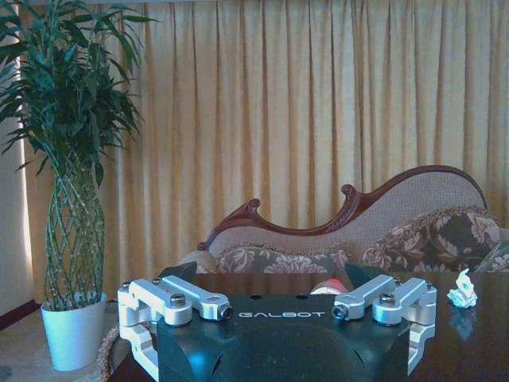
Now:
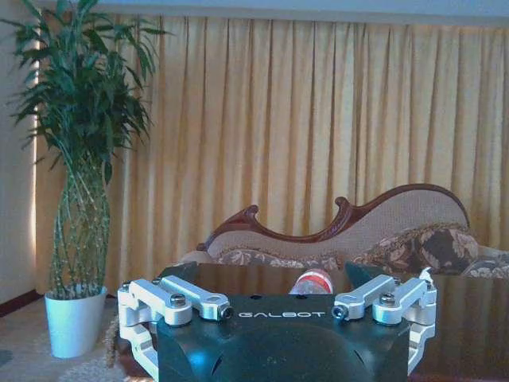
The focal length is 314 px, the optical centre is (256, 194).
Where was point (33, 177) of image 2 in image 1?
[23, 183]
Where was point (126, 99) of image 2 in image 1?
[111, 94]
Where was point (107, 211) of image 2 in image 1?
[101, 214]
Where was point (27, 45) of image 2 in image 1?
[2, 42]
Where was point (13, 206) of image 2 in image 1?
[4, 214]
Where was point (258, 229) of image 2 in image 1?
[261, 224]
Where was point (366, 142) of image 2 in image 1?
[370, 125]
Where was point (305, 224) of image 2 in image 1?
[311, 216]
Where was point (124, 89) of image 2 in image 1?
[108, 83]
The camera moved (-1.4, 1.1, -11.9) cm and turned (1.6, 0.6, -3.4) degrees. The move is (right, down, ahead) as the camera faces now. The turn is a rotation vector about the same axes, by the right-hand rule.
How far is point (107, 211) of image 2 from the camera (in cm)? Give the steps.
Match in image 1: (101, 214)
Lens distortion: small
With the camera's turn undone = (101, 214) rotated by (-1.6, -0.6, 3.4) degrees = (95, 214)
Shift in x = 95 − 107 = -12 px
Pixels from centre = 95 − 256 = -161 px
Depth = (focal length × move right − pixels from centre × move ahead) ÷ shift = (314 × (-1.4) − (-161) × (-11.9)) ÷ (-12) = (-439.6 − 1915.9) ÷ (-12) = -2355.5 ÷ (-12) = 196.3 cm
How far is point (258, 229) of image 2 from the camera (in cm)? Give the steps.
Match in image 1: (261, 224)
Lens distortion: small
With the camera's turn undone = (261, 224) rotated by (-1.6, -0.6, 3.4) degrees = (256, 233)
Shift in y = 233 − 229 = 4 px, too small to triangulate
Depth ≈ 195.7 cm
